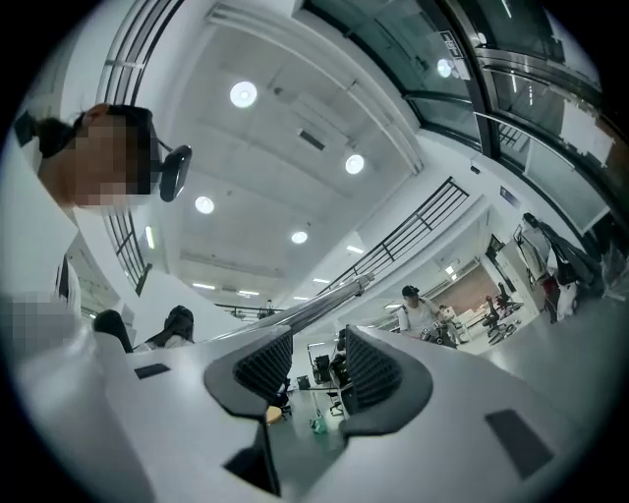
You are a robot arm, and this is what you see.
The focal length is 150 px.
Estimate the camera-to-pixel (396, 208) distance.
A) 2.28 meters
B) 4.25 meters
B
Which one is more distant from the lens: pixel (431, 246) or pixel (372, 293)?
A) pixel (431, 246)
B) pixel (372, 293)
B
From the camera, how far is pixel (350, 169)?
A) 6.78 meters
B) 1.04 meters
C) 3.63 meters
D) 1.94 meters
C
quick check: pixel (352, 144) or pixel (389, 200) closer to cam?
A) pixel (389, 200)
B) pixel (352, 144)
B
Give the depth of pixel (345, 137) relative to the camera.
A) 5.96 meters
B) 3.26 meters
B
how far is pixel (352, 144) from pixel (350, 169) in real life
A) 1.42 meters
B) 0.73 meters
B
